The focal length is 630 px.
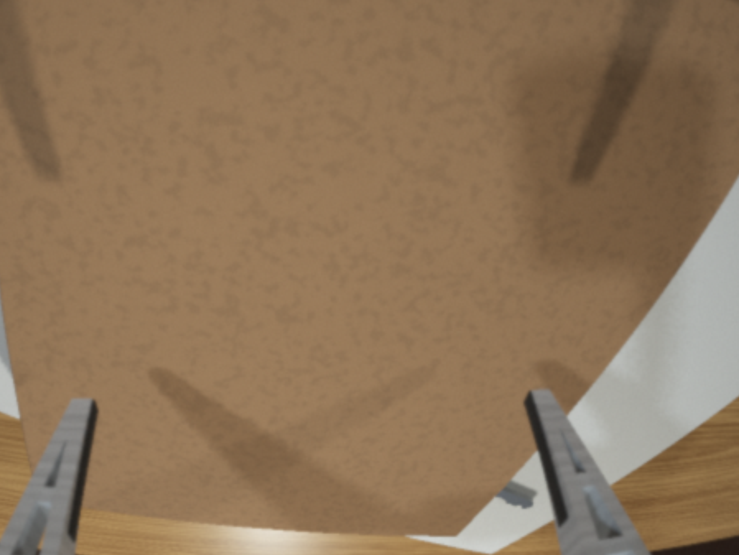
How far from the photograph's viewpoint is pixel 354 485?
190 millimetres

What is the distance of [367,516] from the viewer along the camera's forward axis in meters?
0.207

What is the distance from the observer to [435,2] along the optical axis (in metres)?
0.094

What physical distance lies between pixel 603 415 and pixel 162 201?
0.630 ft

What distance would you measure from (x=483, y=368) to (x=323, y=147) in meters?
0.076

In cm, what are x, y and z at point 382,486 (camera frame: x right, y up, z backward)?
(0.5, -6.6, -19.3)

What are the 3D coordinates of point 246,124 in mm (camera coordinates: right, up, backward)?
(-21, 26, -104)

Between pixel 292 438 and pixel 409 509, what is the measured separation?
2.46 inches

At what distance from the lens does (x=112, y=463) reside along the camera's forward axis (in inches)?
6.71

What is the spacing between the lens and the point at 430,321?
0.143 metres

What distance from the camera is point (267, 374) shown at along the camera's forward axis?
14.9 centimetres

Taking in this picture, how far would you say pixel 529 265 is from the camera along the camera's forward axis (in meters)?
0.135

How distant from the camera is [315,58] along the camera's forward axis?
98mm

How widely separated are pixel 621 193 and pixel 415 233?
0.146ft
